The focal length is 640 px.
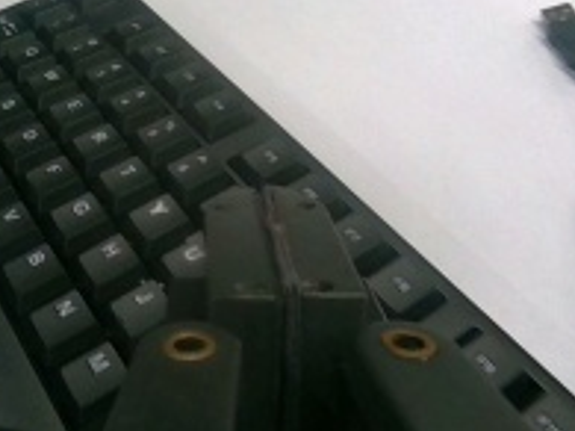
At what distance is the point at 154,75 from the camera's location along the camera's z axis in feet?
0.748

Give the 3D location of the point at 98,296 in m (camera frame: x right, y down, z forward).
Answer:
(-0.051, 0.022, 0.169)

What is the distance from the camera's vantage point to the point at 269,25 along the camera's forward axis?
11.11 inches

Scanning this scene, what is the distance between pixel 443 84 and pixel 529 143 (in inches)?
1.61

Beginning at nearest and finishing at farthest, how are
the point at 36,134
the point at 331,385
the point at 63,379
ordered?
the point at 331,385
the point at 63,379
the point at 36,134

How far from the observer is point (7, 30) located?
0.236 m

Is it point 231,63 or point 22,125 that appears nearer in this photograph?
point 22,125

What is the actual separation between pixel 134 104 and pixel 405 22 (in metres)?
0.137

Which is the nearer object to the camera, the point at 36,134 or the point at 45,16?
the point at 36,134

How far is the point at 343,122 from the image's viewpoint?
24.6cm

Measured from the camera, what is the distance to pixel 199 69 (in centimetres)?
22.6

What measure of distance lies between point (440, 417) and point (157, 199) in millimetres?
139

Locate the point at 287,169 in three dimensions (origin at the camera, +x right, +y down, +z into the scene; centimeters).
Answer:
(-0.1, -1.4, 19.9)

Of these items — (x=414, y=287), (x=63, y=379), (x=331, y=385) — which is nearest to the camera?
(x=331, y=385)

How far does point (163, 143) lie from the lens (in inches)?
7.96

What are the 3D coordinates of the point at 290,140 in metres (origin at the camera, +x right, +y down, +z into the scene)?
(0.000, -0.024, 0.208)

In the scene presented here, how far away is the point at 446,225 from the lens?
0.218 meters

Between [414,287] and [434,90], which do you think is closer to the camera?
[414,287]

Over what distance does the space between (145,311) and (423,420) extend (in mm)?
115

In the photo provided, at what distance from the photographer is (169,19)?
0.918 ft

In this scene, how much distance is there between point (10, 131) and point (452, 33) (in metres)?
0.189

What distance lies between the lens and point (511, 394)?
15.8cm

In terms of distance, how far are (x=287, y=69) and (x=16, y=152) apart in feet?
0.381
